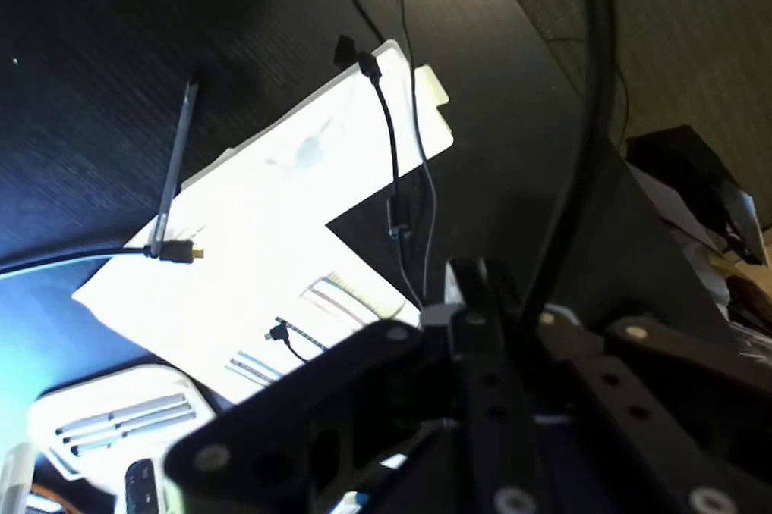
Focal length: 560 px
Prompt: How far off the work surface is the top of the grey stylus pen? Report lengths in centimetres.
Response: about 2.0 cm

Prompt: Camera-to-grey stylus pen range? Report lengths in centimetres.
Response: about 41.6 cm

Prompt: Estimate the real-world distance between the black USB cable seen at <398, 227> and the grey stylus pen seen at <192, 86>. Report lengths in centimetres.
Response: about 20.5 cm

